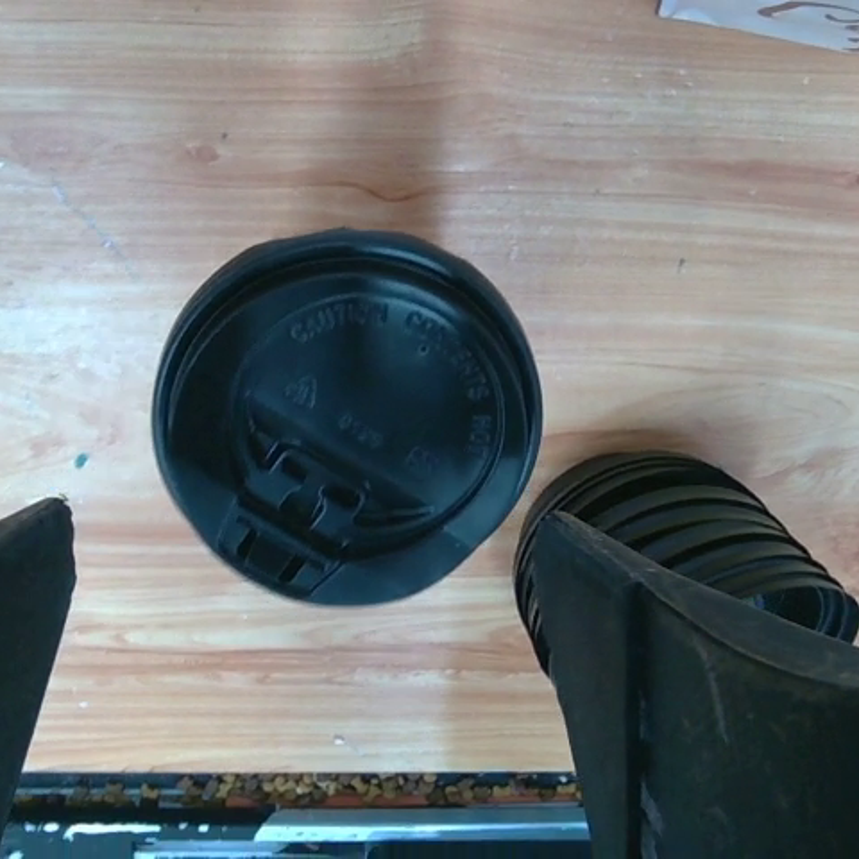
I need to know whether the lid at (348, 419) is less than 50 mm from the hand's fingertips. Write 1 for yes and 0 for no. 1
